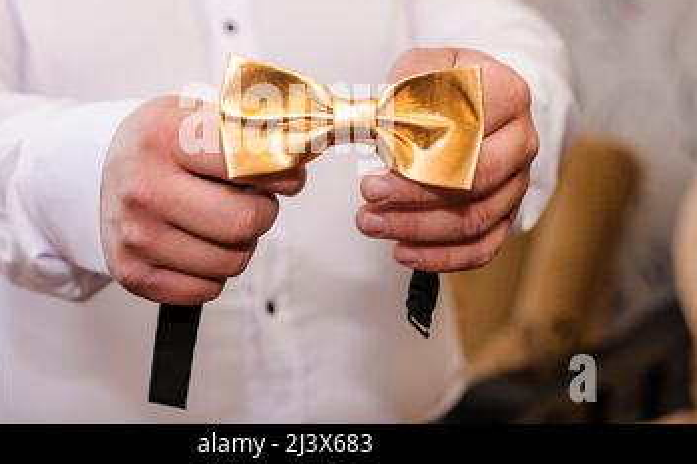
Depth order question: does the black elastic neck strap at 174,353 come after the spot at pixel 8,68 going away from the camera? True or false?
false
What's the z-distance of the shirt cuff at 72,180 from the camera? Measure in metres. Number only.
0.719
depth of the gold bow tie
Measure in metres. Number only.
0.650
